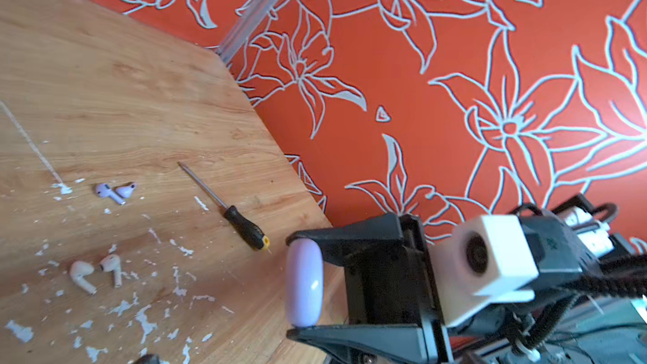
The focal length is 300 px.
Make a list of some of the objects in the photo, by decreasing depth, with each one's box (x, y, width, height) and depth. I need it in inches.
- black yellow screwdriver: [178, 162, 92, 89]; 19.3 in
- white earbud: [99, 254, 23, 34]; 12.0 in
- white earbud: [69, 260, 27, 35]; 11.0 in

